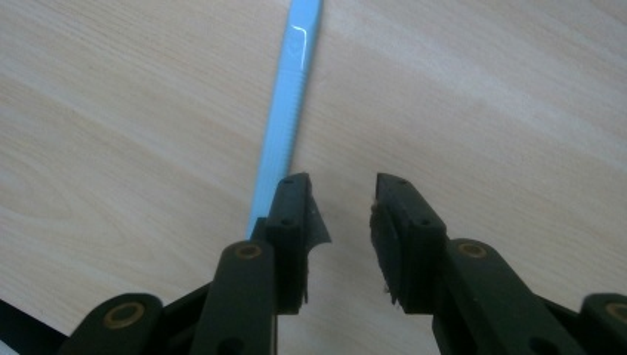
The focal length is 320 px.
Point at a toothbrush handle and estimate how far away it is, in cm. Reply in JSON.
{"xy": [286, 117], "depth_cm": 13.8}
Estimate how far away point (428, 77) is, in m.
0.13
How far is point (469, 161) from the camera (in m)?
0.14
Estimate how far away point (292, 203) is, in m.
0.08
